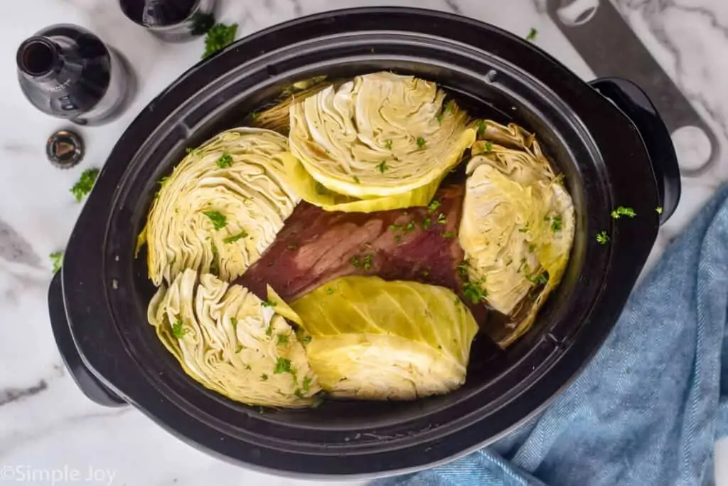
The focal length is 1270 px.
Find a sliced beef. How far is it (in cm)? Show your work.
Position in the image: (362, 247)
Edges: (236, 282), (456, 234)
Apparent size = sqrt((456 - 236)^2 + (282 - 234)^2) = 225 px
True size ≈ 13.5 cm
Depth = focal length * true size / apparent size = 1270 * 13.5 / 225 = 76.2 cm
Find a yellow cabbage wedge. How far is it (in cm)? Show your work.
Position in the image: (513, 225)
Edges: (509, 125), (520, 335)
Apparent size = sqrt((520 - 509)^2 + (335 - 125)^2) = 210 px
True size ≈ 12.4 cm
Depth = focal length * true size / apparent size = 1270 * 12.4 / 210 = 75.0 cm
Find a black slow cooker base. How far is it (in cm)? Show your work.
Position in the image: (342, 423)
Edges: (71, 318), (648, 165)
Apparent size = sqrt((648 - 71)^2 + (318 - 165)^2) = 597 px
True size ≈ 34.0 cm
Depth = focal length * true size / apparent size = 1270 * 34.0 / 597 = 72.3 cm
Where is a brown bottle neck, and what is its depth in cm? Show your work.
Position in the image: (38, 57)
Edges: (15, 58), (60, 56)
Apparent size = sqrt((60 - 15)^2 + (58 - 56)^2) = 45 px
True size ≈ 2.7 cm
Depth = focal length * true size / apparent size = 1270 * 2.7 / 45 = 76.2 cm
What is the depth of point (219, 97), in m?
0.73
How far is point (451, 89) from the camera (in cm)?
75.9
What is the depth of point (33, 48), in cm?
76.2
